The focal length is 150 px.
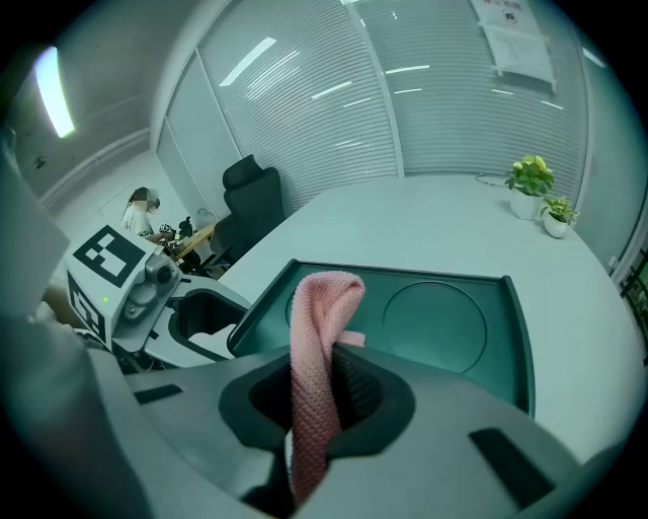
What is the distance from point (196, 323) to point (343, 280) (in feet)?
0.60

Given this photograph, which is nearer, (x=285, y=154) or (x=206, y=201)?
(x=285, y=154)

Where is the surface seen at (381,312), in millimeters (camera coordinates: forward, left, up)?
(119, -47, -41)

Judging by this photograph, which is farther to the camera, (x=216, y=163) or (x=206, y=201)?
(x=206, y=201)

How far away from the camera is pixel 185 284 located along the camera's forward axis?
13.5 centimetres

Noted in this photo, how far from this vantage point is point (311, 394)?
70 millimetres

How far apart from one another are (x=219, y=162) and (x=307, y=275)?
5.229 feet

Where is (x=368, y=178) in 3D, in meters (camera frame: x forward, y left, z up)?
(0.745, -0.238, 0.454)

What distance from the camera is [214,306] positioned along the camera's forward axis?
0.15 metres

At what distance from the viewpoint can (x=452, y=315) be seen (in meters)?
0.09

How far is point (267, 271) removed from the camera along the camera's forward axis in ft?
1.16

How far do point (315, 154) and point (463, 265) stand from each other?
89.0 centimetres

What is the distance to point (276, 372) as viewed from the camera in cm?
6.2

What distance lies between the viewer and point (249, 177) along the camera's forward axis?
913mm

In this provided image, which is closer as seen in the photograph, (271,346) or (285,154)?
(271,346)

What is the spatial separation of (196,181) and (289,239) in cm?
193.3

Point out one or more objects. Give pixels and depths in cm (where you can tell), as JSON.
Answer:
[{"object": "round impression", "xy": [434, 323], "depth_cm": 9.6}, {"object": "cloth", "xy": [319, 336]}]

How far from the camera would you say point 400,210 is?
384mm
